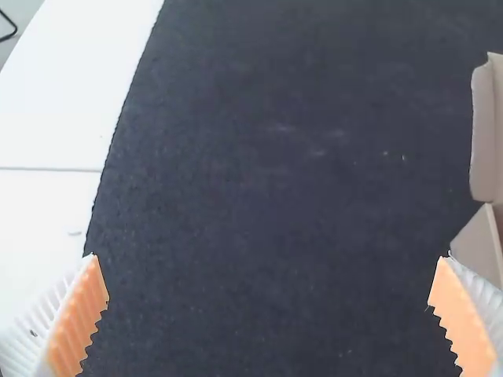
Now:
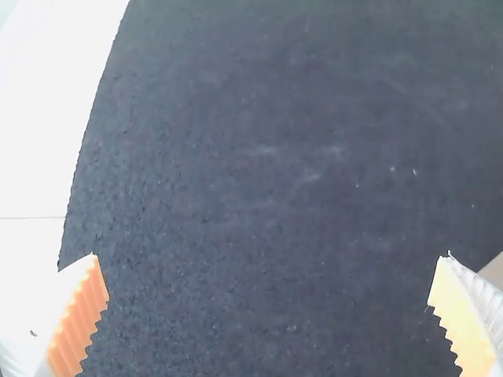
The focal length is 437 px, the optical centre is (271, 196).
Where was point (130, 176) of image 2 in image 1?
[165, 140]
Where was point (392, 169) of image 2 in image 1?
[385, 153]
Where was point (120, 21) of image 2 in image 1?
[159, 11]
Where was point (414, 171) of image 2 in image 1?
[403, 157]
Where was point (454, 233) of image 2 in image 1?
[432, 208]
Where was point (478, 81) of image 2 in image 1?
[464, 89]
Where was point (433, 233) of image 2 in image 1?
[414, 206]
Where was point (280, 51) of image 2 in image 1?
[298, 50]
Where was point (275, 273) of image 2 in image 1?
[282, 226]
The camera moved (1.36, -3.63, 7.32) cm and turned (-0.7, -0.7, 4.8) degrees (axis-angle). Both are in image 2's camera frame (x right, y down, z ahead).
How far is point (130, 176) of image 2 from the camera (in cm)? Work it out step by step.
In image 1: (165, 140)
Lens distortion: too large to triangulate
Estimated depth ≈ 36.5 cm
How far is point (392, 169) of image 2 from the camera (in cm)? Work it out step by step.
In image 1: (385, 153)
Lens distortion: too large to triangulate
Estimated depth ≈ 35.7 cm
